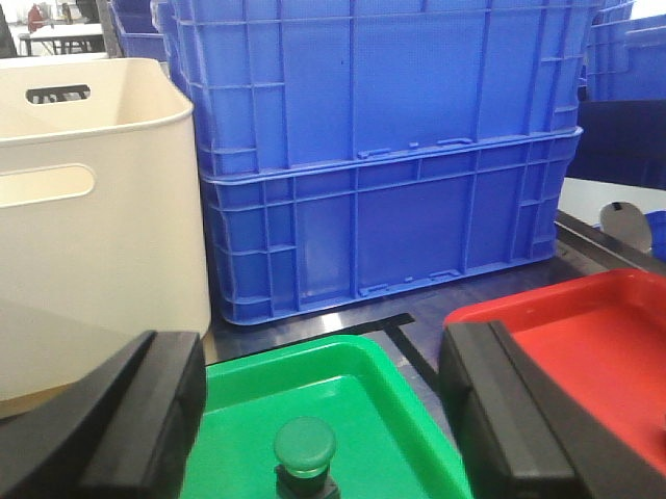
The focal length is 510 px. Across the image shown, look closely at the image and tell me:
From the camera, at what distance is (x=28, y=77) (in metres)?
0.639

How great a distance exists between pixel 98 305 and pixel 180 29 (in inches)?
9.28

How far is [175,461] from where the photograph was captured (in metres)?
0.087

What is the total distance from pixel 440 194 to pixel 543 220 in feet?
0.501

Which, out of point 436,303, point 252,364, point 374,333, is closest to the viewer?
point 252,364

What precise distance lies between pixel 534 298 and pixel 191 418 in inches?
18.61

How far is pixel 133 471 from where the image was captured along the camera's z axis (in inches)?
2.83

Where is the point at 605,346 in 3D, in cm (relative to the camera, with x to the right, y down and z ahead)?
(27.0, 11.2, 48.7)

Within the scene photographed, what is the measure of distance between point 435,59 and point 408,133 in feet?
0.234

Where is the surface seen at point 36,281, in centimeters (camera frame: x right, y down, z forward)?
(-21.7, 4.1, 39.8)

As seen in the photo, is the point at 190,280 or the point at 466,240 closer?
the point at 190,280

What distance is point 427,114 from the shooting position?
0.498m

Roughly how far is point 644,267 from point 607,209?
0.157 metres

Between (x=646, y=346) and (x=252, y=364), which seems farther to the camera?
(x=646, y=346)

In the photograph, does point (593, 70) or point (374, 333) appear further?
point (593, 70)

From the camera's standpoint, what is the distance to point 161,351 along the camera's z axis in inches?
4.01

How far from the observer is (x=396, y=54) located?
18.16 inches

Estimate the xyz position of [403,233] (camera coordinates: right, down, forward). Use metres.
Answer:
(0.090, 0.005, 0.545)

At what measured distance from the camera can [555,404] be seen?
83 millimetres

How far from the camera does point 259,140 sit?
1.480ft

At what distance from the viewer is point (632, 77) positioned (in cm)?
80.3

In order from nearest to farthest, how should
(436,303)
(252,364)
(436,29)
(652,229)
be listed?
(252,364), (436,29), (436,303), (652,229)

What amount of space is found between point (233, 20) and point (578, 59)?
0.359 metres
